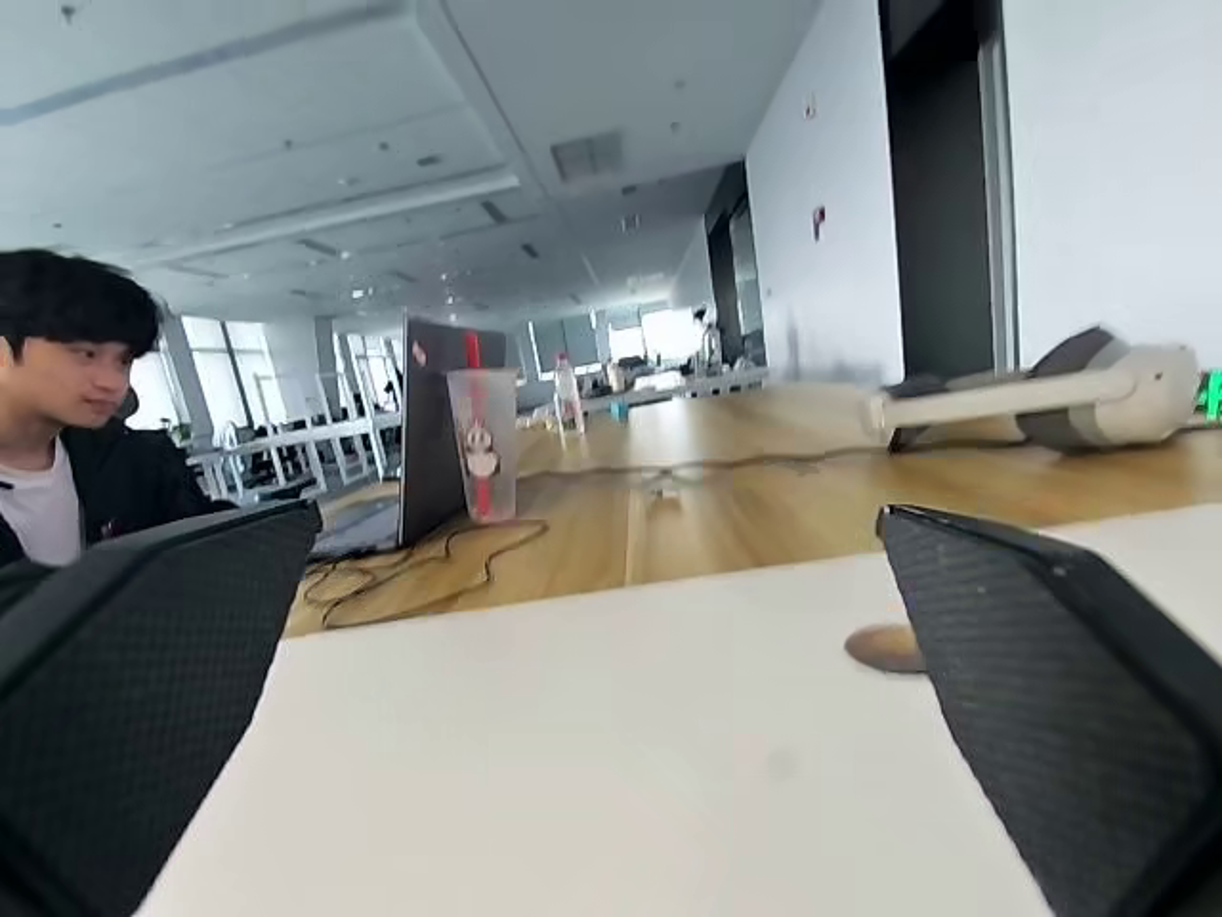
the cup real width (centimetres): 6
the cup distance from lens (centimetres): 61
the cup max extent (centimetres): 16
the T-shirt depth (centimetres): 79
